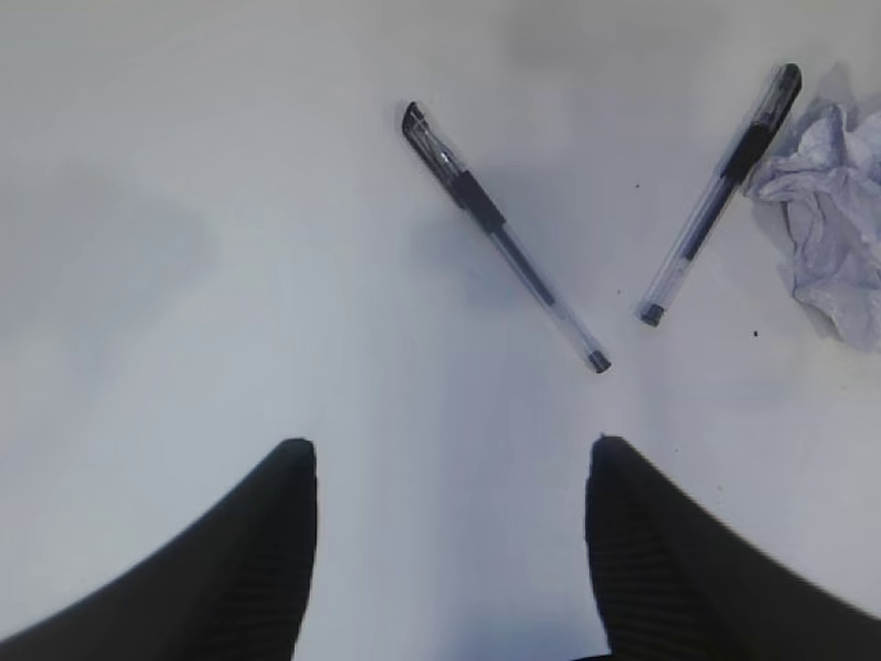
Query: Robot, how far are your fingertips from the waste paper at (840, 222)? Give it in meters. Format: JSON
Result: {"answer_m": 0.267}
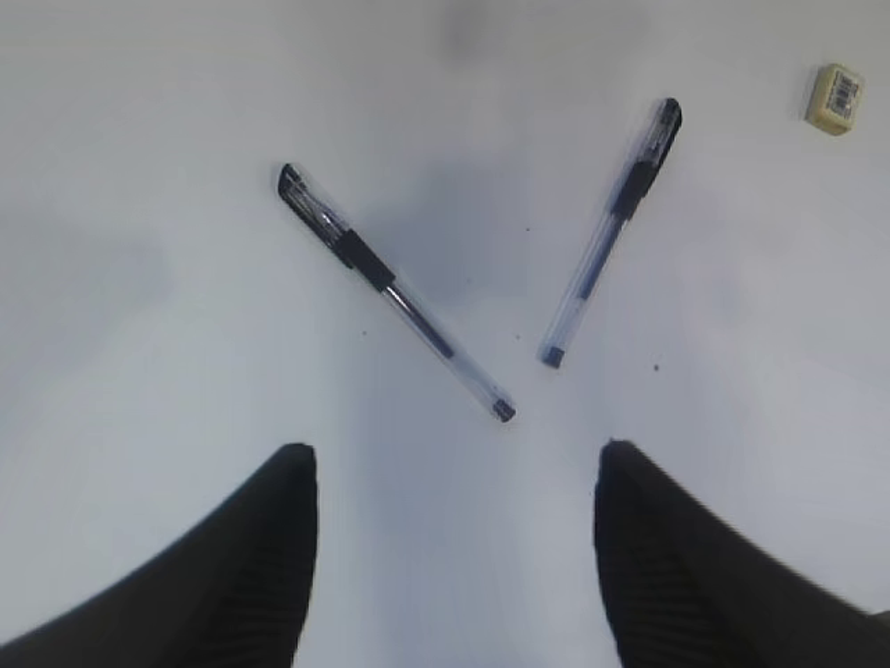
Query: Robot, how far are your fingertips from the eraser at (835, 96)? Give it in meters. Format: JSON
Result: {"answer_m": 0.346}
